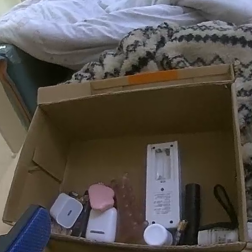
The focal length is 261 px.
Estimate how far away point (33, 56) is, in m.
0.626
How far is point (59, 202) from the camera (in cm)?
34.6
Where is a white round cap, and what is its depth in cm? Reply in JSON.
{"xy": [156, 234], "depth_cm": 27.5}
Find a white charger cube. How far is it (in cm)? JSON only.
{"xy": [65, 211], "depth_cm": 32.8}
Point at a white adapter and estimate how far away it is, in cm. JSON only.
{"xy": [101, 225], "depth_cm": 32.4}
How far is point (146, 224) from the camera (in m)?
0.306
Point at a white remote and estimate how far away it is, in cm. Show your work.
Pixel: (162, 178)
Opposite edges: (145, 184), (180, 185)
Size in pixels = √((180 − 145)² + (185 − 184)²) = 35 px
True size ≈ 4.6 cm
Depth = focal length × true size ÷ size in pixels = 261 × 4.6 ÷ 35 = 34.3 cm
